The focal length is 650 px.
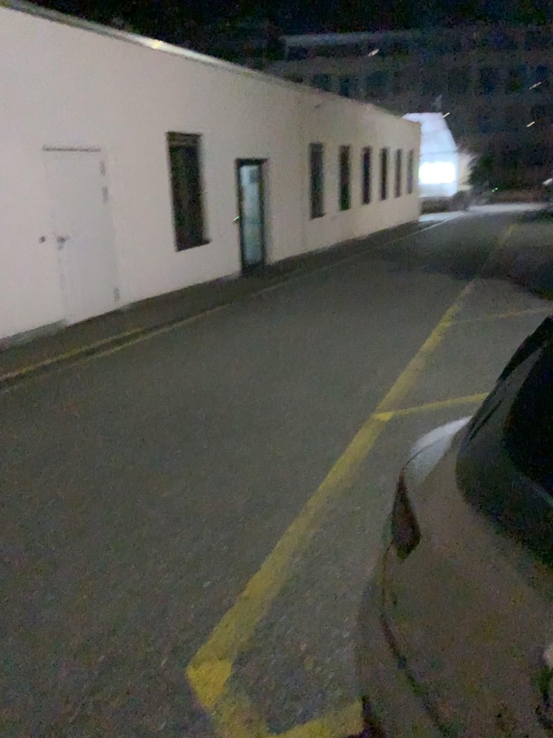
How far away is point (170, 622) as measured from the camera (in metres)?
2.46

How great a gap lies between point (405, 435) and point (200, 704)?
2.53 m

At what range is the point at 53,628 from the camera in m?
2.45

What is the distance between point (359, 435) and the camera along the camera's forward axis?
434 centimetres

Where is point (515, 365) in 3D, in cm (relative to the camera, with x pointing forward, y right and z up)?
(132, 48, 1)

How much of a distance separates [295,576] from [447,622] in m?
1.75

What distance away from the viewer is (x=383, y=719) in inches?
46.3

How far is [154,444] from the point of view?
4308 mm

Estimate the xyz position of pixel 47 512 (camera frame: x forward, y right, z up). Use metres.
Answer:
(3.37, -1.18, -0.74)

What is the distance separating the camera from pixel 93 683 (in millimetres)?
2170

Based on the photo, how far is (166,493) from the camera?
3543mm

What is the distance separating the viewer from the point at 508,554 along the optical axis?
100cm

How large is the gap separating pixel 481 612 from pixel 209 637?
1631 millimetres

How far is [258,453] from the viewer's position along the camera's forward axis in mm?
4095

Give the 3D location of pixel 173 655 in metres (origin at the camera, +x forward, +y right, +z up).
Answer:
(2.28, -0.36, -1.00)

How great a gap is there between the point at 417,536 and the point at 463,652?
9.3 inches

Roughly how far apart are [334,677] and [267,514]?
3.92ft

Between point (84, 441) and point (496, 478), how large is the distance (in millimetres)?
3662
